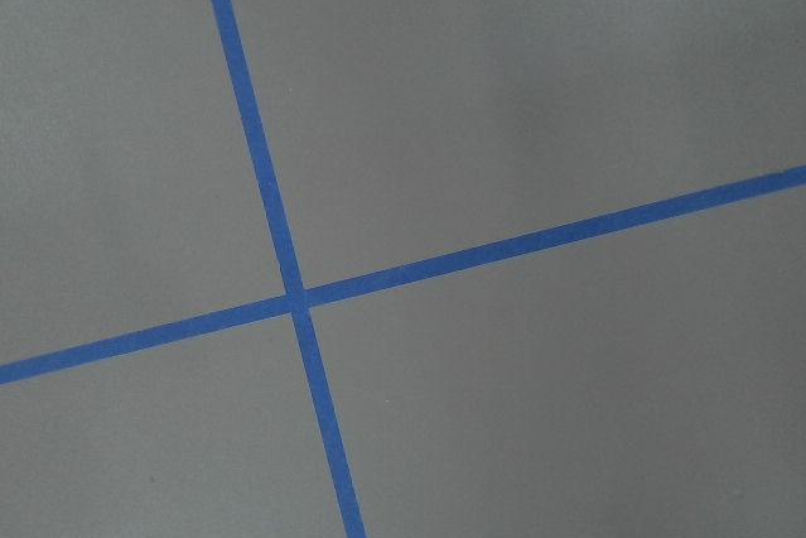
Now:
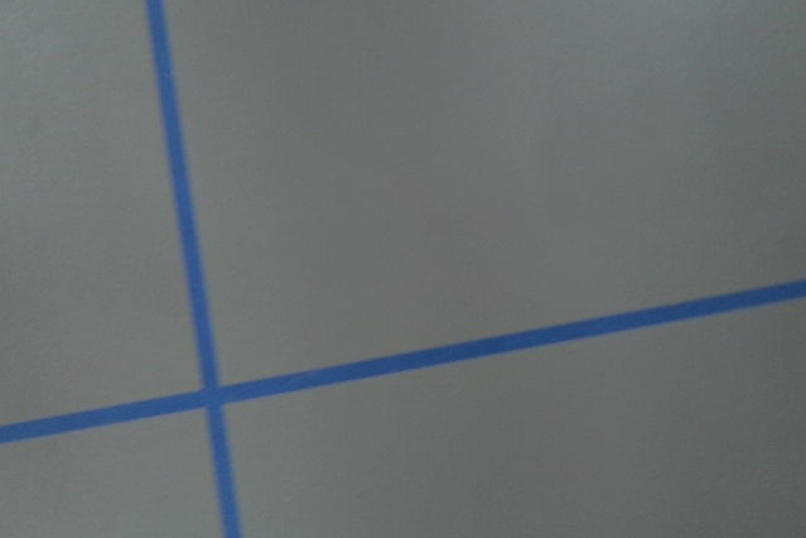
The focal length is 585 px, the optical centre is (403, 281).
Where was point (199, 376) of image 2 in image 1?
[283, 282]
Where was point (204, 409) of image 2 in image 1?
[293, 314]
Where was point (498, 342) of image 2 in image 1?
[595, 221]
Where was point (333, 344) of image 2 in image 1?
[421, 236]
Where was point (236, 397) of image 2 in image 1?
[324, 299]
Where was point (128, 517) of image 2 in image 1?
[222, 431]
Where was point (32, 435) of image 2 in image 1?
[115, 354]
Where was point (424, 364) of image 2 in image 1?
[518, 250]
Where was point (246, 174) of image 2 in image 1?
[315, 62]
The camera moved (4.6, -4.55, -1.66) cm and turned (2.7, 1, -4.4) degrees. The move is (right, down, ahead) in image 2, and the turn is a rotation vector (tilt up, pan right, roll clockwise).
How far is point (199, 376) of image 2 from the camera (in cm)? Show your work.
Same point in image 1: (283, 282)
Lens distortion: small
With the camera's turn undone = (283, 282) rotated by (-2.7, -1, 4.4) degrees = (271, 300)
Shift in y = 300 - 376 = -76 px
Pixels from centre = 300 - 281 = 19 px
Depth = (focal length · move down - pixels from centre · move ahead) / shift = (585 · (-4.55) - 19 · (-1.66)) / (-76) = (-2661.75 - (-31.54)) / (-76) = -2630.21 / (-76) = 34.6 cm
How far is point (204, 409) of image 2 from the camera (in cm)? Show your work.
Same point in image 1: (293, 314)
Lens distortion: small
With the camera's turn undone = (293, 314) rotated by (-2.7, -1, 4.4) degrees = (279, 333)
Shift in y = 333 - 409 = -76 px
Pixels from centre = 333 - 281 = 52 px
Depth = (focal length · move down - pixels from centre · move ahead) / shift = (585 · (-4.55) - 52 · (-1.66)) / (-76) = (-2661.75 - (-86.32)) / (-76) = -2575.43 / (-76) = 33.9 cm
